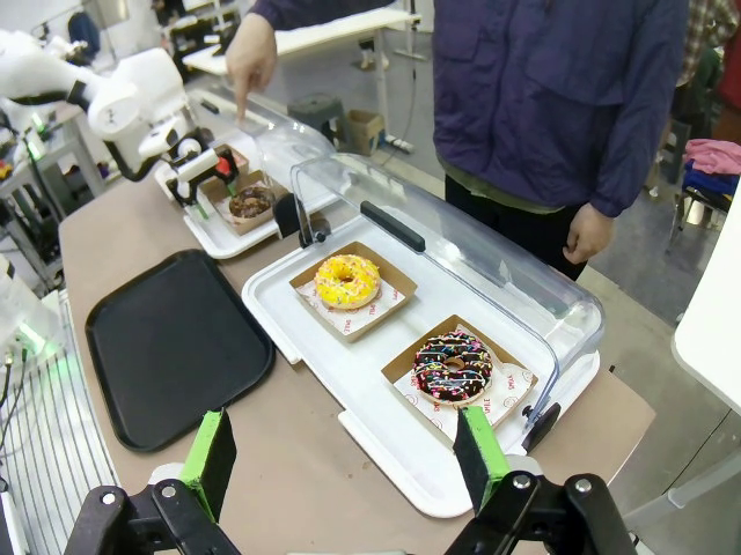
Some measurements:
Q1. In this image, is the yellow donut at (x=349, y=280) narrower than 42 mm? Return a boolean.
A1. False

